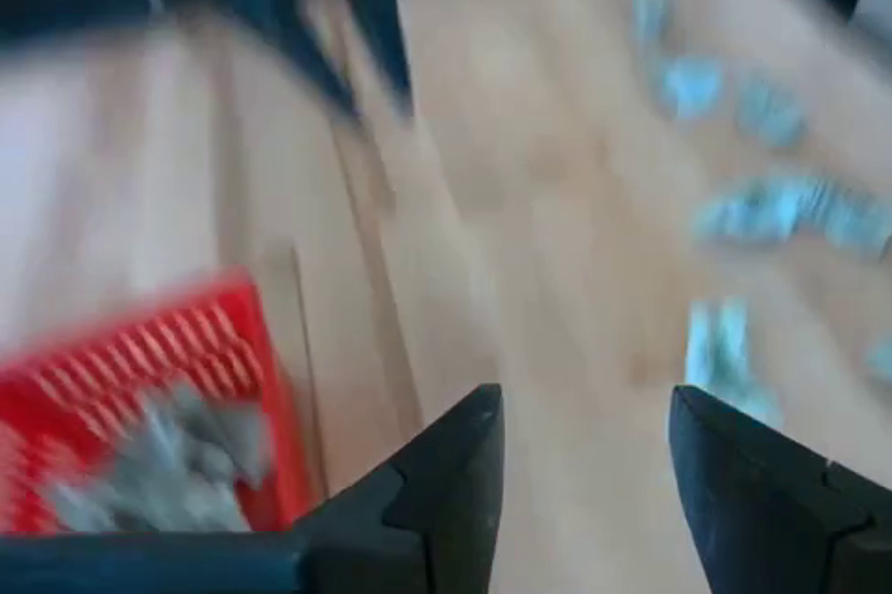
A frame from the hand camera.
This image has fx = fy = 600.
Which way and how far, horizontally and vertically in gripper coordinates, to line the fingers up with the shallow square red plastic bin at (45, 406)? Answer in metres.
0.206 m to the left, 0.063 m down
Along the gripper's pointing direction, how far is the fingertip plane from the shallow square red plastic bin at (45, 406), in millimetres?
112 mm
